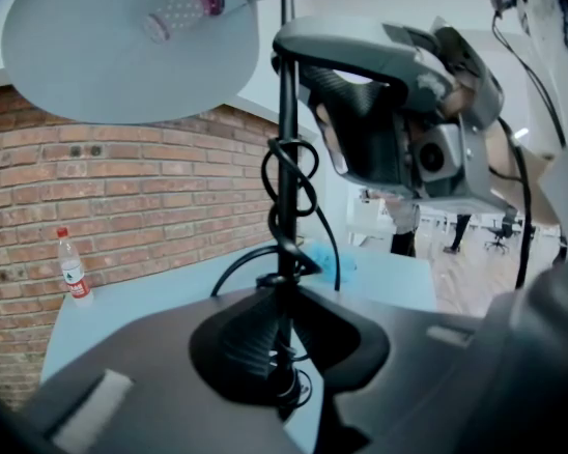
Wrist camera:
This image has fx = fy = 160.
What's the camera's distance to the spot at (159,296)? 37.5 centimeters.
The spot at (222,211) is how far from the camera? 65.5 centimeters.
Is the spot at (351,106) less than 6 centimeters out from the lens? No.
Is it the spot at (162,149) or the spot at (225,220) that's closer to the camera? The spot at (162,149).
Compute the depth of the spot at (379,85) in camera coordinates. 8.4 centimeters.
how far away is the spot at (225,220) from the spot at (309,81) 66.1 centimeters.
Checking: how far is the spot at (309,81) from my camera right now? 8.2 centimeters.
